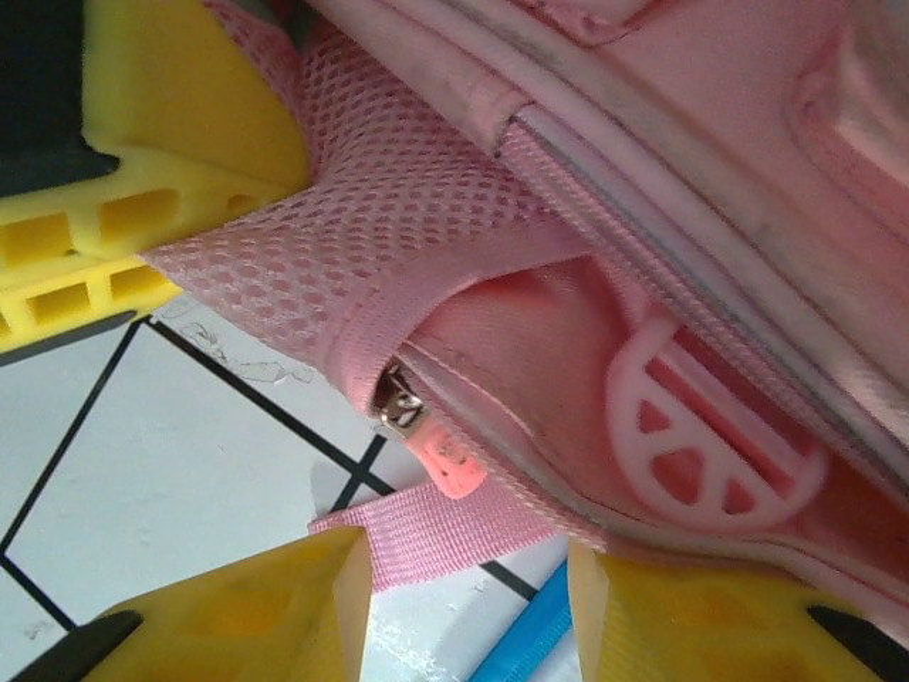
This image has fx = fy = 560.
to reach the bag at 671,157 do the jaws go right? Reply YES or NO.
Answer:
YES
After going 2.9 cm forward, am I still short of the pink strap? Reply YES or NO.
Answer:
YES
Sideways adjustment for the pink strap?
Answer:
Left by 1.0 cm
Along the approach vector, what's the offset from the TCP to the bag at 671,157?
Answer:
~0.8 cm
fingertips to the pink buckle at 699,455 under 1.9 cm? Reply YES or NO.
Answer:
NO
As seen by the hand camera, should the hand move up or down to line up on the bag at 671,157?
Answer:
Up
